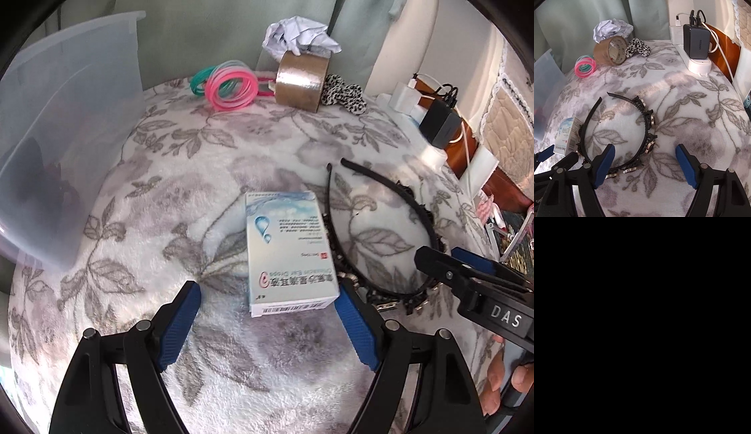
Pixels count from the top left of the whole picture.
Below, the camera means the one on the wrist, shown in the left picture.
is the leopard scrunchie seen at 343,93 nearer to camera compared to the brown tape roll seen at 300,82 no
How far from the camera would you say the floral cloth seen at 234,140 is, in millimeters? about 195 mm
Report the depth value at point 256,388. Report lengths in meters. about 0.091 m
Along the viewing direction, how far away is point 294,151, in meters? about 0.191 m
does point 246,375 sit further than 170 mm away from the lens no
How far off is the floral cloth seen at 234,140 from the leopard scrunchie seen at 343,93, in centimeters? about 18.1 cm
